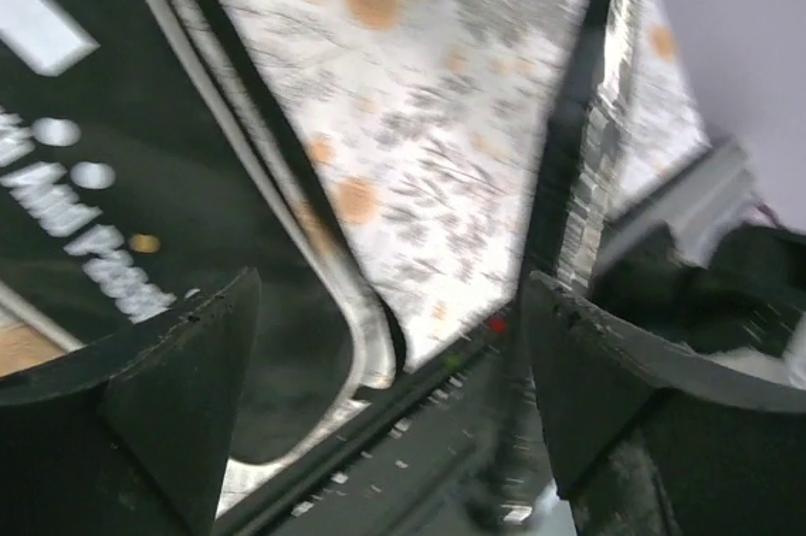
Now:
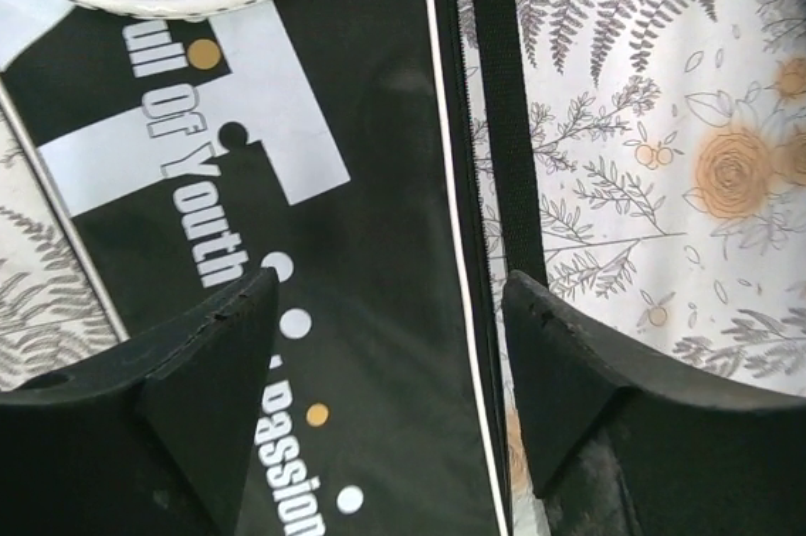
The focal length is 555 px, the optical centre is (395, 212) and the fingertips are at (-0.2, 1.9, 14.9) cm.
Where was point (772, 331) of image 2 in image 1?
[438, 96]
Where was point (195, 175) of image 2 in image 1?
out of view
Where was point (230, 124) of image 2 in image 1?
out of view
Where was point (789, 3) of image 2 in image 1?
out of view
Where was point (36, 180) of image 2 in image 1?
out of view
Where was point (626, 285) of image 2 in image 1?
[336, 90]
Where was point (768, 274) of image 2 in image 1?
[419, 59]
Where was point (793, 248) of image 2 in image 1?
[427, 39]
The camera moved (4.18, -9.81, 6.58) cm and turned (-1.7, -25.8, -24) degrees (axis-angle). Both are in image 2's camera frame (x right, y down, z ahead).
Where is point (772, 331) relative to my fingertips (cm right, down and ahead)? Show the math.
In image 1: (438, 96)
Lens distortion: small
Corrected for the turn = (438, 96) rotated by (1.7, 25.8, 24) degrees = (771, 148)
Disparity in y = 148 − 331 = -183 px
Pixels from centre = 148 − 212 = -64 px
Depth = (focal length × move down − pixels from centre × move ahead) ÷ disparity = (555 × (-9.81) − (-64) × 6.58) ÷ (-183) = (-5444.55 − (-421.12)) ÷ (-183) = -5023.43 ÷ (-183) = 27.5 cm
Right of the camera ≈ 19.0 cm
Down from the camera ≈ 6.0 cm
From the fingertips = (right, down, depth) − fingertips = (19.0, 6.0, 27.5) − (-0.2, 1.9, 14.9) = (19.2, 4.1, 12.6) cm
Between the fingers? no
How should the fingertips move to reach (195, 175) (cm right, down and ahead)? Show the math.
In image 1: out of view, so can't triangulate
Depth by eye ≈ 20.7 cm
Right of the camera = (x − centre x) × depth ÷ focal length = (195 − 395) × 20.7 ÷ 555 = -7.5 cm
Down from the camera = (y − centre y) × depth ÷ focal length = (175 − 212) × 20.7 ÷ 555 = -1.4 cm
From the fingertips = (right, down, depth) − fingertips = (-7.5, -1.4, 20.7) − (-0.2, 1.9, 14.9) = (-7.3, -3.3, 5.8) cm
Between the fingers? no
